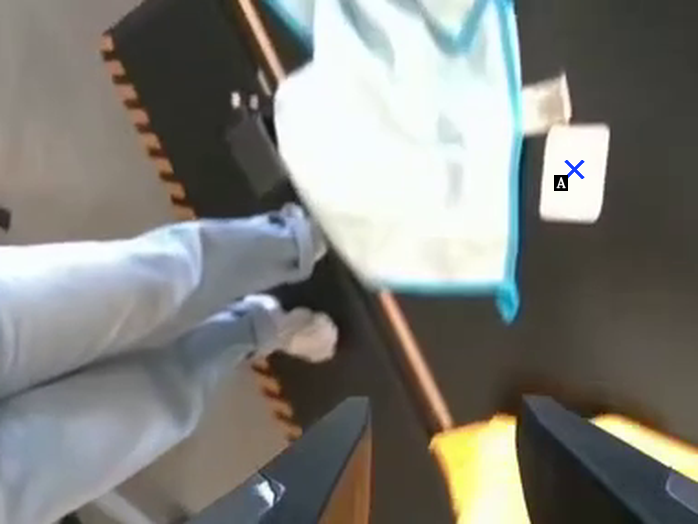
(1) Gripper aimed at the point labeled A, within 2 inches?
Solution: nope
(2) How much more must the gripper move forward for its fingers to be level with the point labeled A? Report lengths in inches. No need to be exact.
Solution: 11 inches along the approach axis.
